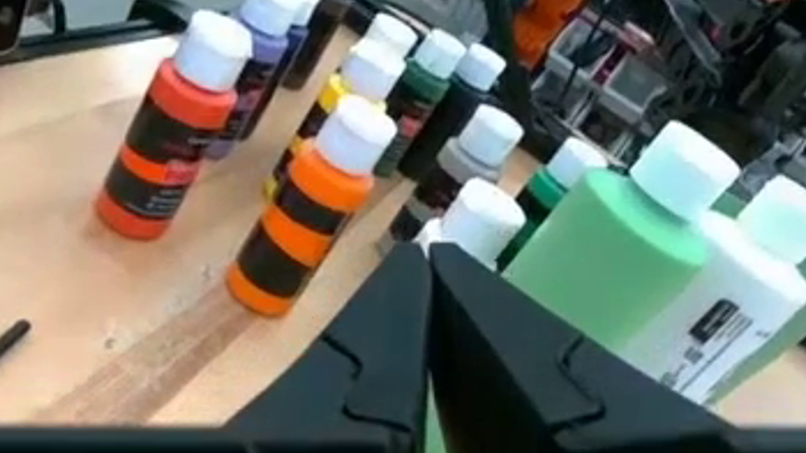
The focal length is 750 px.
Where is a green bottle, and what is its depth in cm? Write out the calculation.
Position in the image: (610, 257)
Opposite edges: (578, 186), (692, 277)
Span in the image = √((692 - 578)² + (277 - 186)²) = 146 px
True span ≈ 4.5 cm
Depth = focal length × true span / span in the image = 750 × 4.5 / 146 = 23.1 cm
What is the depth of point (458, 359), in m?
0.08
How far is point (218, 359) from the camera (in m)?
0.29
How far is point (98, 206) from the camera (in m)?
0.32
